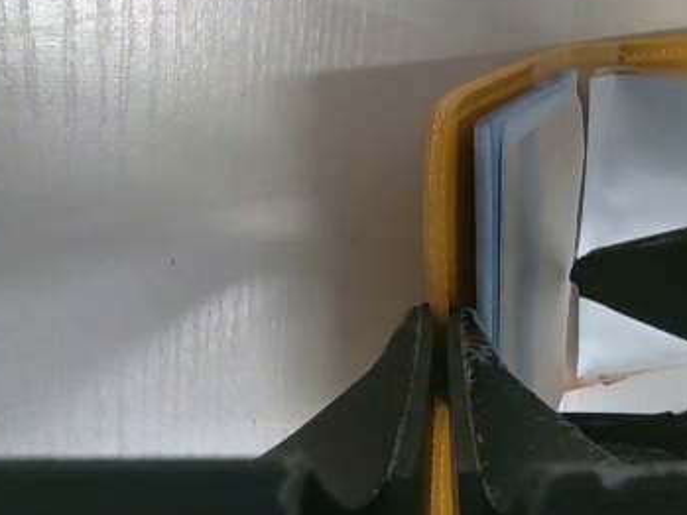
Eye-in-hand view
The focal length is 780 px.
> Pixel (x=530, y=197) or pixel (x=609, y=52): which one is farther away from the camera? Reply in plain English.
Pixel (x=609, y=52) is further away.
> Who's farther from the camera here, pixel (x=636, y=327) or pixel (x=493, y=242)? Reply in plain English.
Looks like pixel (x=636, y=327).
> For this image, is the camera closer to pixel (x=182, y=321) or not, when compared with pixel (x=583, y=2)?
Yes.
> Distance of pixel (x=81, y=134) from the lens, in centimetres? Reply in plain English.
About 13.9 centimetres from the camera.
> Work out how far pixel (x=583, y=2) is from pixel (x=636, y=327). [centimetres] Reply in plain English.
About 9.0 centimetres, straight-line.
